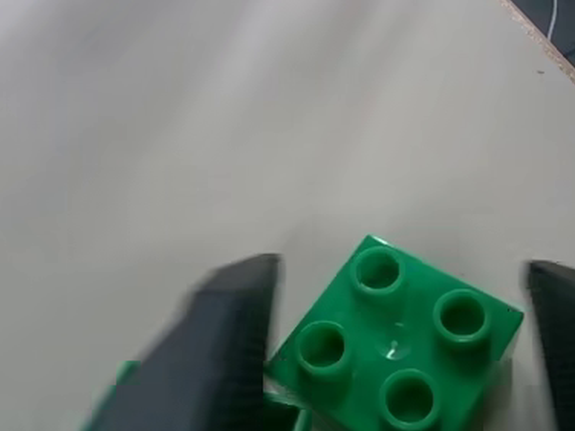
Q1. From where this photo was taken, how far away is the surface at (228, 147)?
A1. Approximately 155 millimeters

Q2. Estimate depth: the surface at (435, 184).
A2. Approximately 131 millimeters

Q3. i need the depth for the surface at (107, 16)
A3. Approximately 204 millimeters

